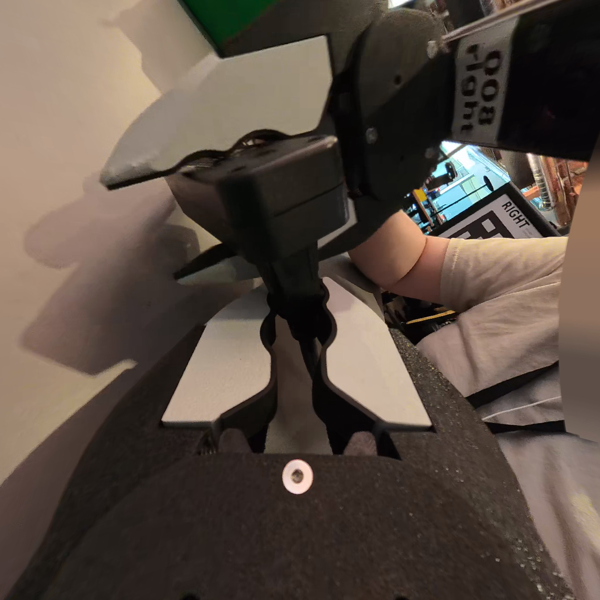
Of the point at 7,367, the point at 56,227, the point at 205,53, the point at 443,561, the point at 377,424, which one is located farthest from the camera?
the point at 205,53

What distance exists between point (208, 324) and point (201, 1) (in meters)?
0.451

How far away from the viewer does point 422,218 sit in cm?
443.3

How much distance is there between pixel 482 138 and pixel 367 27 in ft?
0.216

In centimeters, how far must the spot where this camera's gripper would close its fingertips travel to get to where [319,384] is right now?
7.6

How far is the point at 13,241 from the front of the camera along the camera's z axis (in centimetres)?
9.7

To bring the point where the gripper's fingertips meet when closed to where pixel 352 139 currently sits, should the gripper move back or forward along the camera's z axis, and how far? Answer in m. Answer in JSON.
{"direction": "back", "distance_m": 0.028}

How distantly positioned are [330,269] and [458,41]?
0.732 feet

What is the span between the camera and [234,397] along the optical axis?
6.8 centimetres

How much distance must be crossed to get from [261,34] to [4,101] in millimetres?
128

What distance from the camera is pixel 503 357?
0.285 metres

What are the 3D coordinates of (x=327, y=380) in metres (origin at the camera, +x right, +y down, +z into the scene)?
(0.008, 0.023, 0.073)

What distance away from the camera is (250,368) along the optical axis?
0.252 feet

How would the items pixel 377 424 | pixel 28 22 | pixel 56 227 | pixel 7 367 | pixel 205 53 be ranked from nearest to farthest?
pixel 377 424 < pixel 7 367 < pixel 56 227 < pixel 28 22 < pixel 205 53

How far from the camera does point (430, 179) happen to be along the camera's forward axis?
431.5 cm

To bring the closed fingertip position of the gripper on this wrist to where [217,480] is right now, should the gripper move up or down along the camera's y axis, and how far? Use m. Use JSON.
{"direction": "down", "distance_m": 0.043}

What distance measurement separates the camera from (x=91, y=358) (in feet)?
0.330

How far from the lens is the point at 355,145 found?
0.116 metres

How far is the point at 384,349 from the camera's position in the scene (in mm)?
85

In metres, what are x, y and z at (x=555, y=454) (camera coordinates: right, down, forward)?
(0.223, 0.135, 0.220)

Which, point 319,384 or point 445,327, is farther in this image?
point 445,327

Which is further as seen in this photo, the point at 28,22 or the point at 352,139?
the point at 28,22

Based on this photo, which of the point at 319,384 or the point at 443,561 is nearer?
the point at 443,561

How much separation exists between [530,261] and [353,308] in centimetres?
35.1

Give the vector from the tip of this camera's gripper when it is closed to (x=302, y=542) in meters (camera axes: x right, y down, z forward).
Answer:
(0.001, 0.048, -0.103)

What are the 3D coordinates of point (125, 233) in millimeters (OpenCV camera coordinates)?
(-92, -35, 133)

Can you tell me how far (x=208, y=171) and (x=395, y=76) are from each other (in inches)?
3.59
